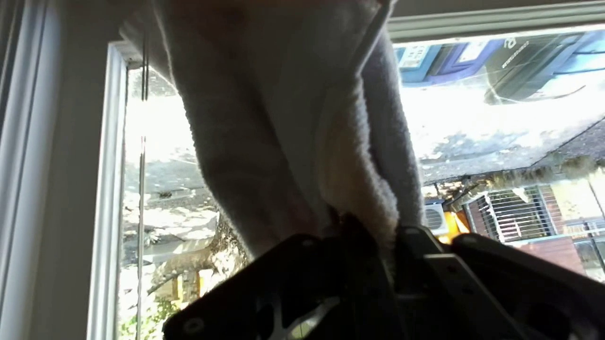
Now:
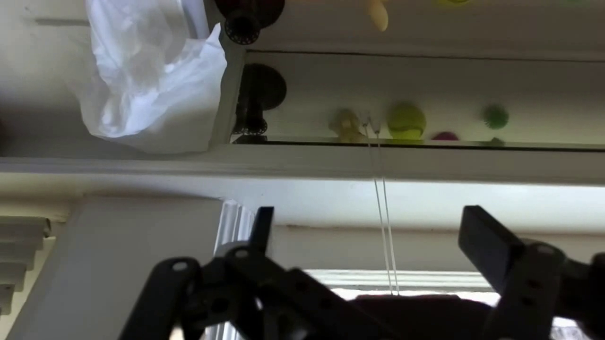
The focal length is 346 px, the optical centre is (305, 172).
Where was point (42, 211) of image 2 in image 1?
out of view
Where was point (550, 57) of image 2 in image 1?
out of view
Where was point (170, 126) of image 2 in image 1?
out of view
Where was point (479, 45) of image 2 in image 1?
out of view
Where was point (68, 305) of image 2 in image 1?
out of view
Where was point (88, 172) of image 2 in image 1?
out of view
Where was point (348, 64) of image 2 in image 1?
out of view
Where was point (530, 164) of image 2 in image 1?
out of view
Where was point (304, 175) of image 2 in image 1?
out of view
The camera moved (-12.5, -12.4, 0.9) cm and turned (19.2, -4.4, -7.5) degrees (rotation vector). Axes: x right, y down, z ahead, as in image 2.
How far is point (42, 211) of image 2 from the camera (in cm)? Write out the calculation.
In image 1: out of view, so can't triangulate
Depth ~ 34.6 cm
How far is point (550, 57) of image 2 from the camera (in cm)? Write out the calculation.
In image 1: out of view, so can't triangulate
Depth ~ 53.2 cm
